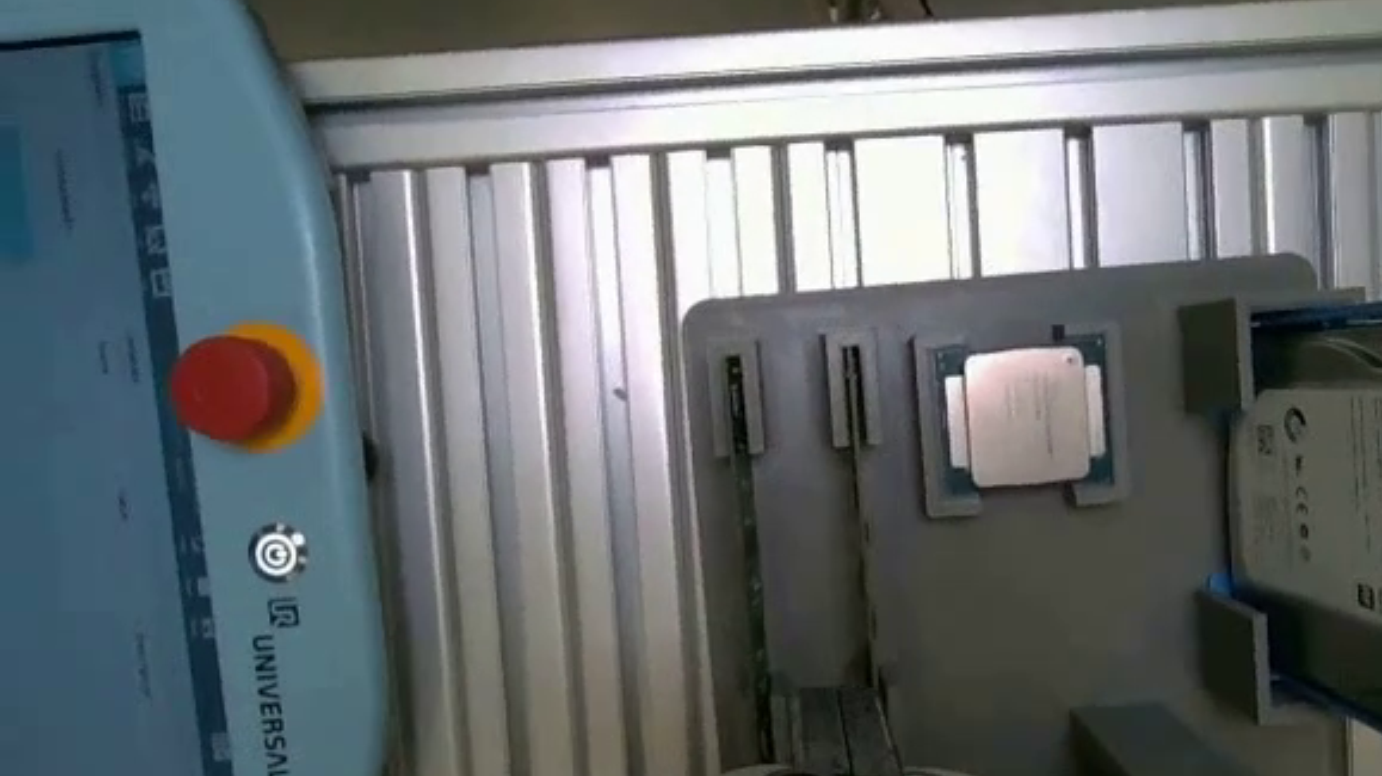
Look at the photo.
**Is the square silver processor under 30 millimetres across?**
nope

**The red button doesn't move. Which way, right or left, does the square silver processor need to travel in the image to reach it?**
left

